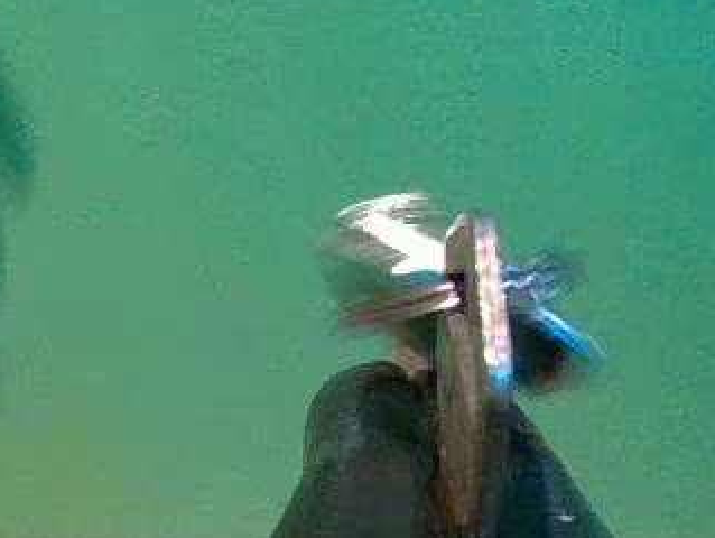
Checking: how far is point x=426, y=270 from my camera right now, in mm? About 94 mm
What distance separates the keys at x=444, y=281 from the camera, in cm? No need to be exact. About 9 cm
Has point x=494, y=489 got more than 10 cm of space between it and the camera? No
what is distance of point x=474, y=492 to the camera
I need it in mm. About 68 mm
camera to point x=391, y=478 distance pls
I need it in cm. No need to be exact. About 7 cm
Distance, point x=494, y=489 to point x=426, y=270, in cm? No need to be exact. About 3 cm
